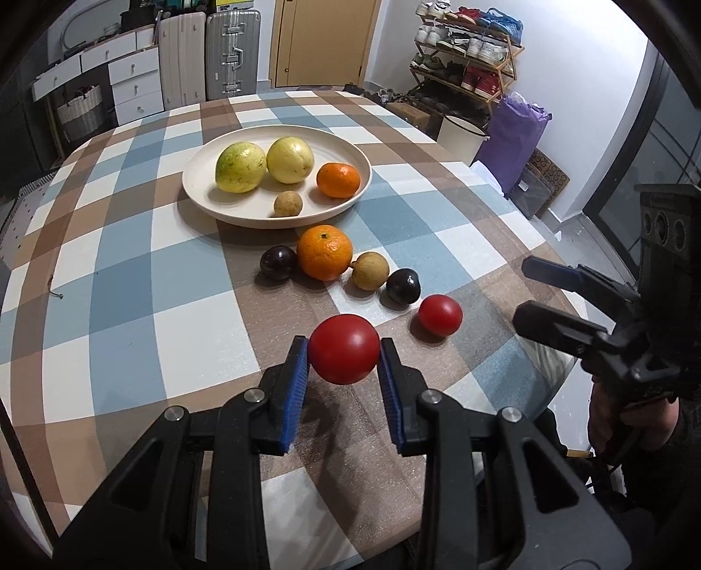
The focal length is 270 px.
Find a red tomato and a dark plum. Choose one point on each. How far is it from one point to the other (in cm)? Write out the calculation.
Red tomato: pixel (344, 349), depth ≈ 10.3 cm
Dark plum: pixel (403, 286), depth ≈ 18.6 cm
Difference across the image ≈ 4.7 cm
Depth difference = 18.6 − 10.3 = 8.3 cm
Straight-line distance = √(difference across the image² + depth difference²) = √(4.7² + 8.3²) = 9.5 cm
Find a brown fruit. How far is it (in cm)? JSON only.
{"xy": [370, 272], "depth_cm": 18.5}
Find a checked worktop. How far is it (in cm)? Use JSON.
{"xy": [132, 307], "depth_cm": 15.6}
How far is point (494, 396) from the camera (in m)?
0.162
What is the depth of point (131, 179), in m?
0.245
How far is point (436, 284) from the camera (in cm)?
21.9
